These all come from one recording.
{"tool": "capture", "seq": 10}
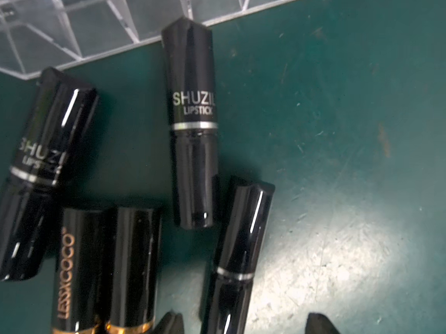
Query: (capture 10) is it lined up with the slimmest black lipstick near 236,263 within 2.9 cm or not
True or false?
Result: True
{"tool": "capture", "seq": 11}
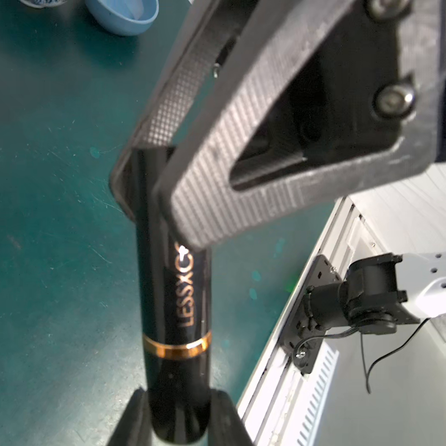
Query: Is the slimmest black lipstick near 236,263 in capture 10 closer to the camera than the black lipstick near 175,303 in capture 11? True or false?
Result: False
